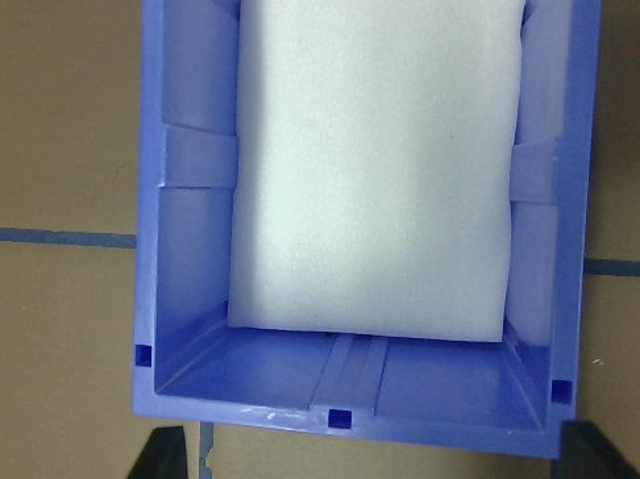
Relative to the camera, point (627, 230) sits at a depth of 384 mm.
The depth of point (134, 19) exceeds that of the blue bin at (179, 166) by 120 mm.
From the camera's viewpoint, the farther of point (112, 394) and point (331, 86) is point (112, 394).
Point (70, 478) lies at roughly 465 mm from the camera.
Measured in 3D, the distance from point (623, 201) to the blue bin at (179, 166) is 273 mm.
